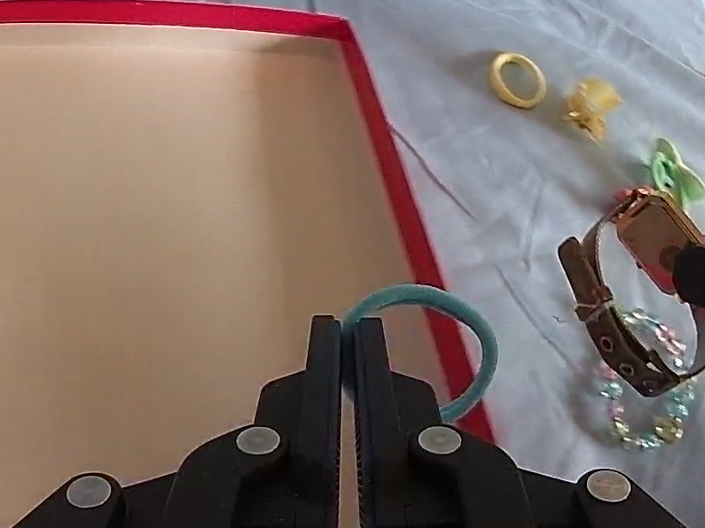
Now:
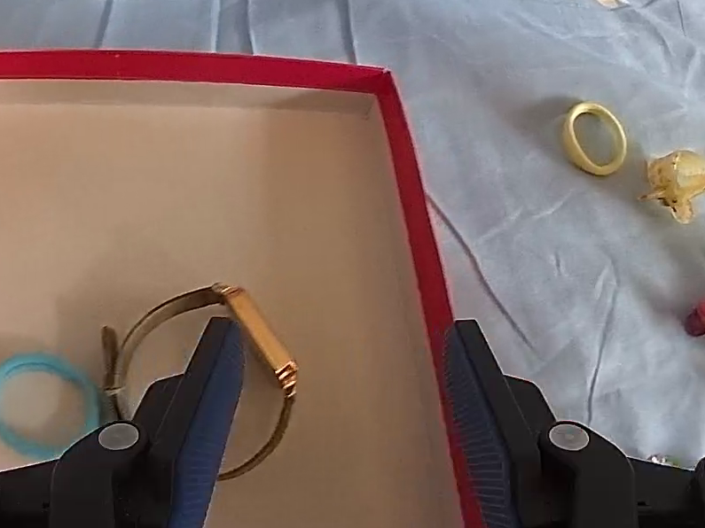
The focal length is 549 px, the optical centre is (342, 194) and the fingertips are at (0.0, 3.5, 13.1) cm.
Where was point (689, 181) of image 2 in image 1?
[598, 105]
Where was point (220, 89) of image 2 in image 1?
[219, 34]
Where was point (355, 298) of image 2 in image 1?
[329, 184]
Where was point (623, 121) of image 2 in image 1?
[541, 67]
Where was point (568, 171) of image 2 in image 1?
[495, 103]
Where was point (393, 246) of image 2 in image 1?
[359, 150]
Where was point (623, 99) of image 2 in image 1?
[539, 50]
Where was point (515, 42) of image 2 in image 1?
[446, 10]
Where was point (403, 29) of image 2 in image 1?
[357, 3]
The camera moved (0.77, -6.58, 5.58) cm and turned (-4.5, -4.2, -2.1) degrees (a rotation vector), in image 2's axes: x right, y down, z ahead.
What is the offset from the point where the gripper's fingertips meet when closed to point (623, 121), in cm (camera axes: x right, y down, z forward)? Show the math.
Match in image 1: (541, 67)
Lens distortion: large, but it mostly cancels out here
Corrected for the turn = (541, 67) rotated by (4.5, 4.2, 2.1) degrees = (598, 25)
Disparity in y = 25 - 121 = -96 px
Pixels from centre = 25 - 194 = -169 px
Depth = (focal length * move down - pixels from centre * move ahead) / disparity = (549 * (-6.58) - (-169) * 5.58) / (-96) = (-3612.42 - (-943.02)) / (-96) = -2669.4 / (-96) = 27.8 cm
Right of the camera ~ 15.8 cm
Down from the camera ~ -4.1 cm
Offset = (right, down, depth) - fingertips = (15.8, -4.1, 27.8) - (0.0, 3.5, 13.1) = (15.8, -7.6, 14.7) cm
If I closed now, would that point be between the fingertips? no
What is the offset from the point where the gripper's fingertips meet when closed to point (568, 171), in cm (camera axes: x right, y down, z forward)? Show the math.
Match in image 1: (495, 103)
Lens distortion: small
Corrected for the turn = (495, 103) rotated by (4.5, 4.2, 2.1) degrees = (546, 62)
Disparity in y = 62 - 171 = -109 px
Pixels from centre = 62 - 194 = -132 px
Depth = (focal length * move down - pixels from centre * move ahead) / disparity = (549 * (-6.58) - (-132) * 5.58) / (-109) = (-3612.42 - (-736.56)) / (-109) = -2875.86 / (-109) = 26.4 cm
Right of the camera ~ 11.5 cm
Down from the camera ~ -1.2 cm
Offset = (right, down, depth) - fingertips = (11.5, -1.2, 26.4) - (0.0, 3.5, 13.1) = (11.5, -4.7, 13.3) cm
If I closed now, would that point be between the fingertips? no
